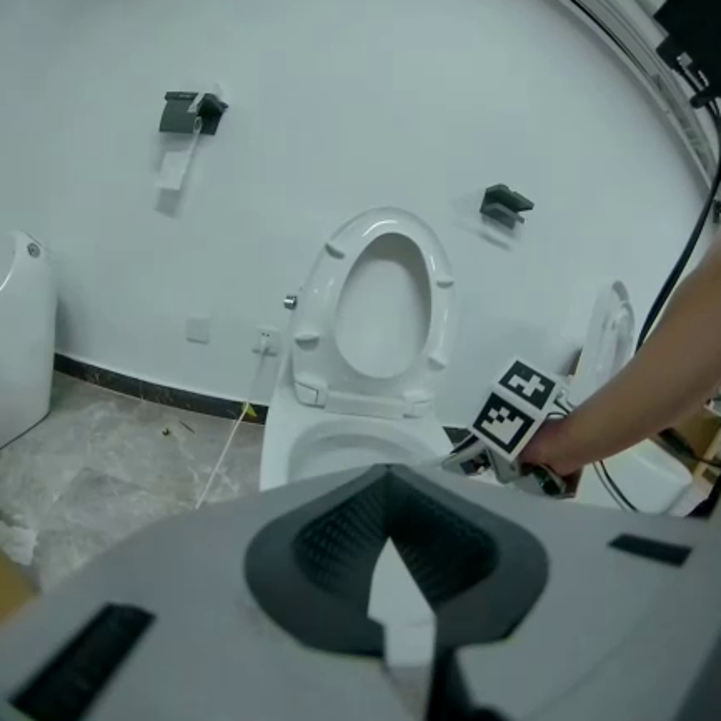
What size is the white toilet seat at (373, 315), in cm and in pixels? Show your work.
Actual size ≈ 44.9 cm
Edge pixels: (364, 414), (383, 208)
Size in the image = √((383 - 364)² + (414 - 208)²) = 207 px
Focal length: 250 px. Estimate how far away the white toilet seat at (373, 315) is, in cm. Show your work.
Depth = focal length · actual size / size in the image = 250 · 44.9 / 207 = 54.2 cm
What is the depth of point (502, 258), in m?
0.954
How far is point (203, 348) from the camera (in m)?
0.784
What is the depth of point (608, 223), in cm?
103.9
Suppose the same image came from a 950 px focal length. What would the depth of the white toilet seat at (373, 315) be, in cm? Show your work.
Depth = focal length · actual size / size in the image = 950 · 44.9 / 207 = 206.1 cm
